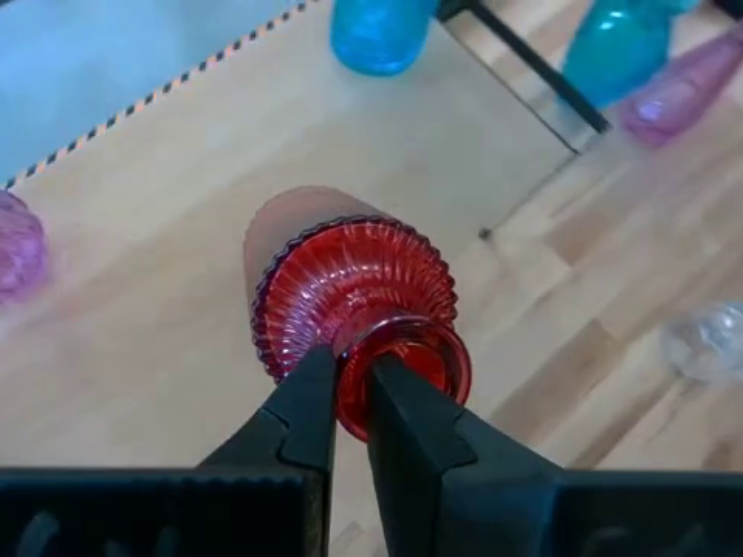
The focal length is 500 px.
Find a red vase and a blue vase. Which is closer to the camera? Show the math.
Red vase: pixel (355, 294), depth ≈ 11.7 cm
Blue vase: pixel (378, 25), depth ≈ 29.6 cm
Depths: 11.7 < 29.6
Closer: red vase
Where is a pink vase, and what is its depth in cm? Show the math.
Pixel: (667, 105)
Edges: (690, 51), (722, 90)
Size in pixels = sqrt((722 - 690)^2 + (90 - 51)^2) = 50 px
Actual size ≈ 4.7 cm
Depth = focal length * actual size / size in pixels = 500 * 4.7 / 50 = 47.0 cm
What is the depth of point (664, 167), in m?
0.505
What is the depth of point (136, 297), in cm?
28.3
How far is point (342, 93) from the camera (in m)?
0.331
